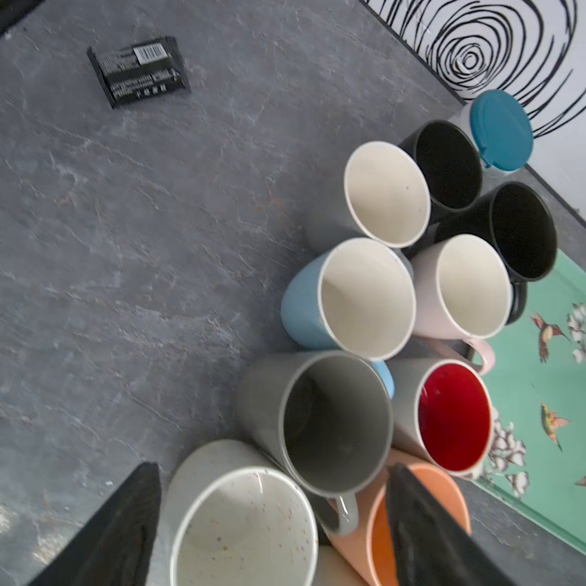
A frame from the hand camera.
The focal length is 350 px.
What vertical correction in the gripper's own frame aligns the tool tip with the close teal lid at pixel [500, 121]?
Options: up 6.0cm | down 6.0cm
up 6.0cm

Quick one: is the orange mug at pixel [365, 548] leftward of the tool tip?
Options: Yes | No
No

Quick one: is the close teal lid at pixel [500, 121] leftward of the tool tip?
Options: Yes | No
No

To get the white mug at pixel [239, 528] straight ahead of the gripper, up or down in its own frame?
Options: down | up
down

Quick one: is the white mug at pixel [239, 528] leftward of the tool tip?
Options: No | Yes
Yes

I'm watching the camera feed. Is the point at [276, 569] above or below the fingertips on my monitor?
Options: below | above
below

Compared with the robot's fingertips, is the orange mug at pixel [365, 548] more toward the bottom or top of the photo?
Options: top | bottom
bottom

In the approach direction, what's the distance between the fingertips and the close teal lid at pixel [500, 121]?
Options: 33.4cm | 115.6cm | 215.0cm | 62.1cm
33.4cm

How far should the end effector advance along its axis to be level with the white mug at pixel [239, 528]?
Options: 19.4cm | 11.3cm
11.3cm

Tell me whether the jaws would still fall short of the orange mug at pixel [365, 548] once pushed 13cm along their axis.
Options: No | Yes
No

